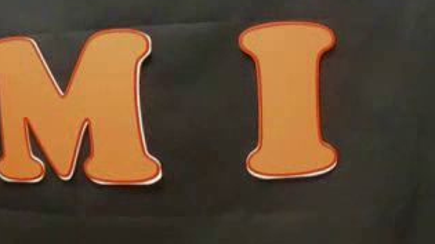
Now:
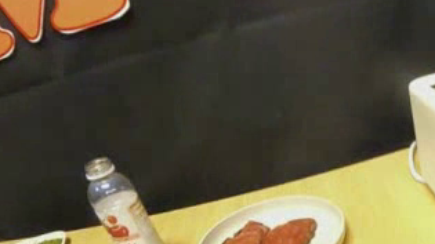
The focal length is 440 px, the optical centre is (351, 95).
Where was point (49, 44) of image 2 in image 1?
[77, 185]
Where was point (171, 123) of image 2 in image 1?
out of view
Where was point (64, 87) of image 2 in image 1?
[84, 224]
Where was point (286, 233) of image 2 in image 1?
out of view
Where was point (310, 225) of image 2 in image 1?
out of view
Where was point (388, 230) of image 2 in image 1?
out of view
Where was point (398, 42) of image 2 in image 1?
out of view
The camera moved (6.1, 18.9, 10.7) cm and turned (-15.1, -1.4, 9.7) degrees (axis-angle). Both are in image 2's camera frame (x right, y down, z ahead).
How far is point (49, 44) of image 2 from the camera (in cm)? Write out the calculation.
Match in image 1: (77, 185)
Lens distortion: too large to triangulate
Estimated depth: about 64.0 cm
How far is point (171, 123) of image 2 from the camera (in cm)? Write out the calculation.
Match in image 1: out of view, so can't triangulate
Estimated depth: about 73.0 cm
